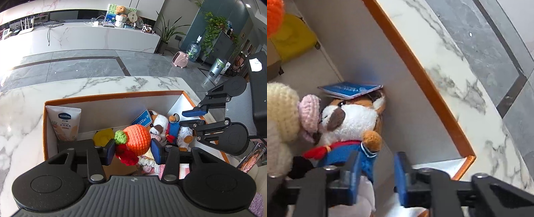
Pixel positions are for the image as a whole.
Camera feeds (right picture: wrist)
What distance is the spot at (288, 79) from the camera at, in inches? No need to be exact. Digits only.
10
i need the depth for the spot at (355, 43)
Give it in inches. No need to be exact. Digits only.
9
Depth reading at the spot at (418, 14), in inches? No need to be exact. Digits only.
15
